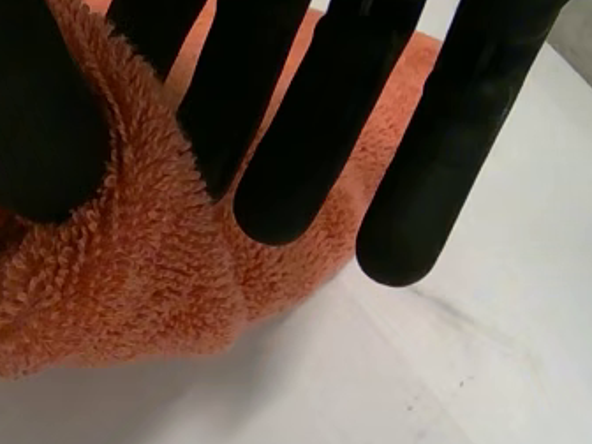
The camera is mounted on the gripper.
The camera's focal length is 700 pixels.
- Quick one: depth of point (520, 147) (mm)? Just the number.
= 421
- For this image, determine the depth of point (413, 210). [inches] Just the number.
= 4.9
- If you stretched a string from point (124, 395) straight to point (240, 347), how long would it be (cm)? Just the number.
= 3.8
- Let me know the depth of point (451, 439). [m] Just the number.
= 0.207
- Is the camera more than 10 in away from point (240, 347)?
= No.
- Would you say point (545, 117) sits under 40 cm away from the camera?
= No.
